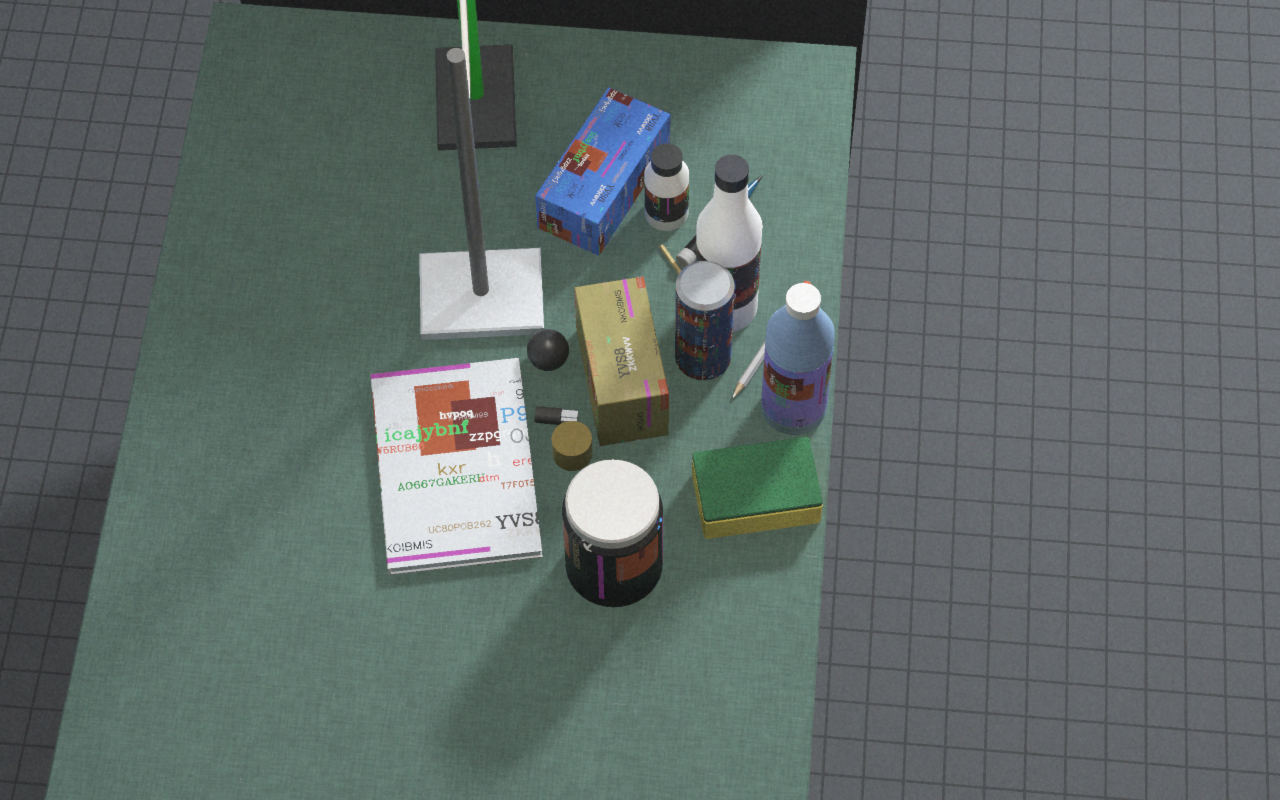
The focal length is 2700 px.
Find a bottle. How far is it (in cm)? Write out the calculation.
Location: (733, 235)
Endpoints: (696, 243), (761, 243)
Apparent span = 761 - 696 = 65 px
Real span ≈ 5.9 cm
Depth = focal length × real span / apparent span = 2700 × 5.9 / 65 = 245.1 cm
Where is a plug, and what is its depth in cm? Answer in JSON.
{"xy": [554, 415], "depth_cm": 251.0}
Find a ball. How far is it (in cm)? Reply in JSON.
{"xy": [547, 349], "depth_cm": 251.7}
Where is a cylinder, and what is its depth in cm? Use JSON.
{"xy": [572, 445], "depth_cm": 247.6}
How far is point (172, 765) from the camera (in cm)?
235.4
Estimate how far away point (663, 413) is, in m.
2.48
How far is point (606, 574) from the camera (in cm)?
236.3
